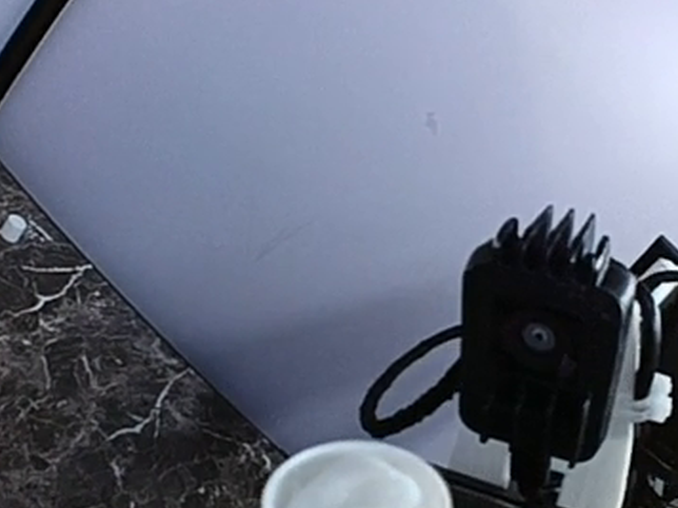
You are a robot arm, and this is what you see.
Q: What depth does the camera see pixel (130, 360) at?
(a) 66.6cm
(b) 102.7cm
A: a
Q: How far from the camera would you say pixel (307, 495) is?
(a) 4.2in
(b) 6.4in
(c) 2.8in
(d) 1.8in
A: c
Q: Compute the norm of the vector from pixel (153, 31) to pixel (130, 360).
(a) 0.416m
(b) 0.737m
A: a
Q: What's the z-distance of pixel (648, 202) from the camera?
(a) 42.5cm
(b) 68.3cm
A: b
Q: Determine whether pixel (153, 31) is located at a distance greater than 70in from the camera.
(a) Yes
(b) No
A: b
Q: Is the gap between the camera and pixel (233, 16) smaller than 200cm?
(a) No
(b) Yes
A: b
